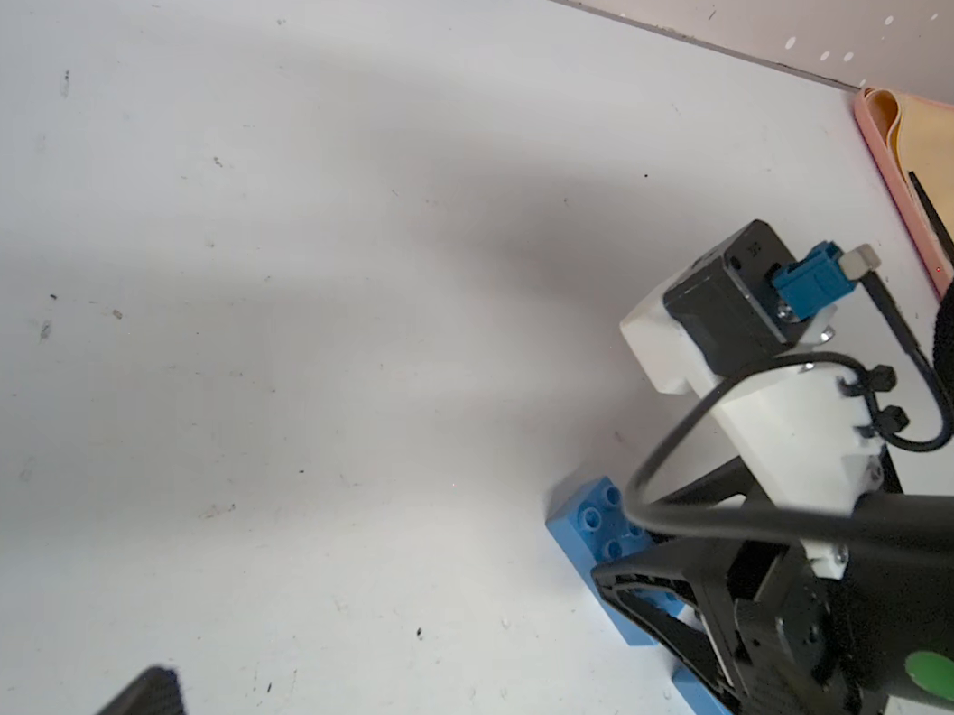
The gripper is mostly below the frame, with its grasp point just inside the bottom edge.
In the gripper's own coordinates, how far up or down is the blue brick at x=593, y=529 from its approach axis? Move 3.6 inches down.
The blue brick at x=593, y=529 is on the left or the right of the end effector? Right for the blue brick at x=593, y=529.
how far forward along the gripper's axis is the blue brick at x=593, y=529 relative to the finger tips Still 5.2 inches.
